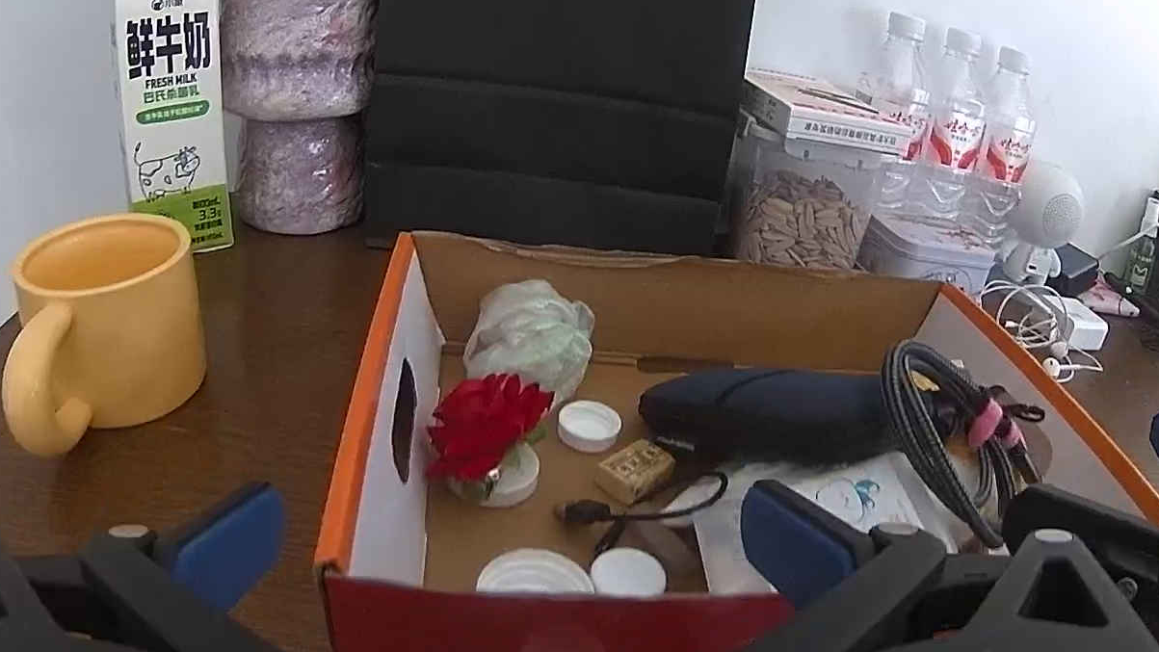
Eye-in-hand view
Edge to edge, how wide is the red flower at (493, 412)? Close to 3.4 centimetres.
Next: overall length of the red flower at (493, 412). around 5.4 centimetres
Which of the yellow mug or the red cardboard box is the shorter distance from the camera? The yellow mug is the nearer one.
